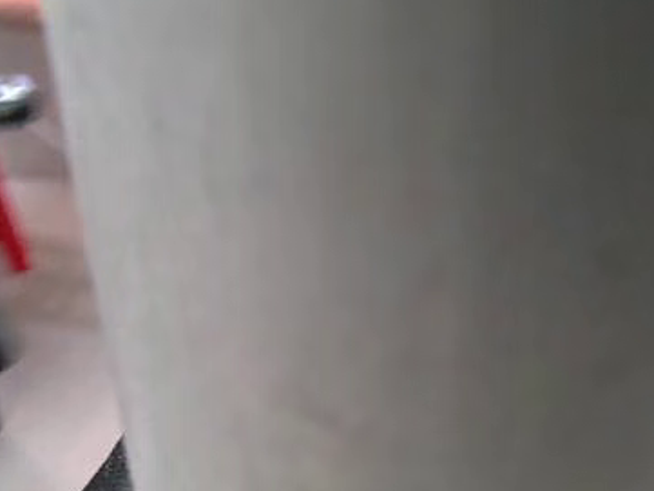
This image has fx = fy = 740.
what depth is pixel (142, 91) at
I need it in mm.
54
What distance is pixel (509, 229) from the camera at? I need it in mm.
51
Let me know the depth of pixel (191, 66). I need it in mm.
52
